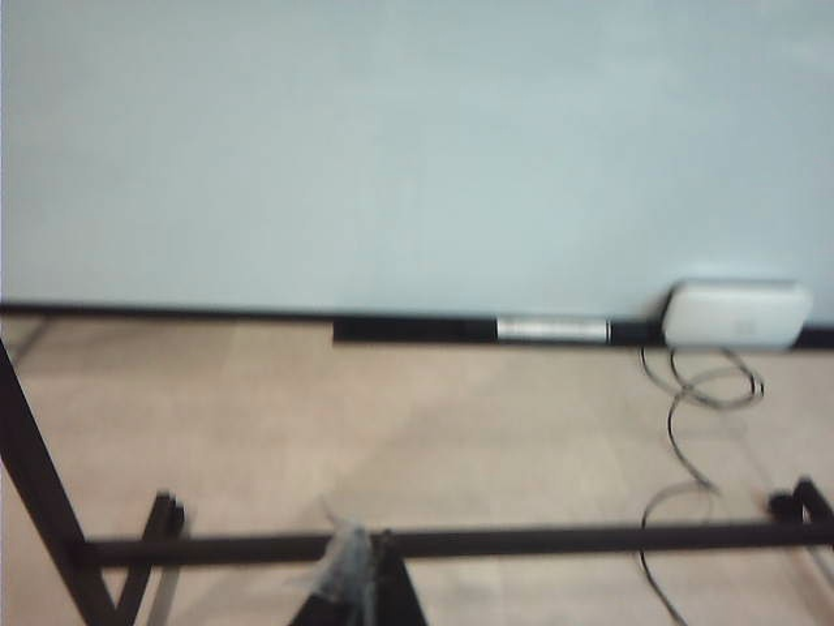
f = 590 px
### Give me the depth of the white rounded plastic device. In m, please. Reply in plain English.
That's 0.53 metres.

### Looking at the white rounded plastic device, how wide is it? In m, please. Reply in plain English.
About 0.06 metres.

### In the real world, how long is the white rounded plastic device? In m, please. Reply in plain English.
Best guess, 0.13 metres.

